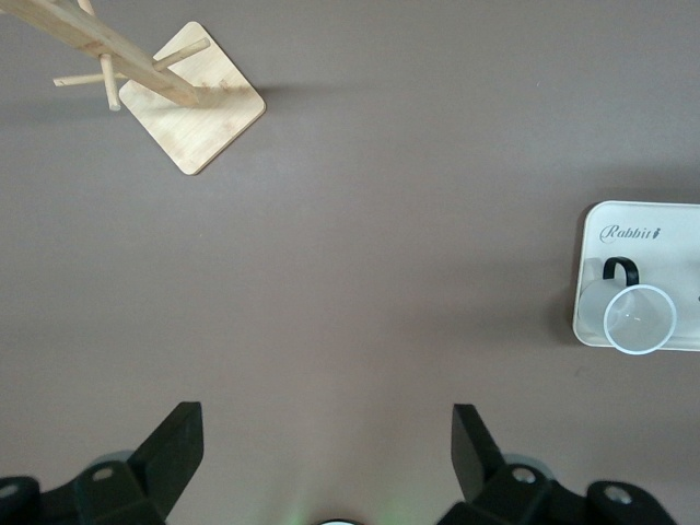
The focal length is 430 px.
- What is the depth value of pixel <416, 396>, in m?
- Its depth is about 0.674 m.
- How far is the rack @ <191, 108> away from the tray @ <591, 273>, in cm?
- Approximately 64.2 cm.
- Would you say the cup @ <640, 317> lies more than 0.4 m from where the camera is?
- Yes
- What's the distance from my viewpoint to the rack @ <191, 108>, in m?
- It's roughly 0.616 m from the lens.
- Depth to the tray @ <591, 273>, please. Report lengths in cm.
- Its depth is about 63.6 cm.
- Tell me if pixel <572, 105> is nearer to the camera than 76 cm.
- Yes
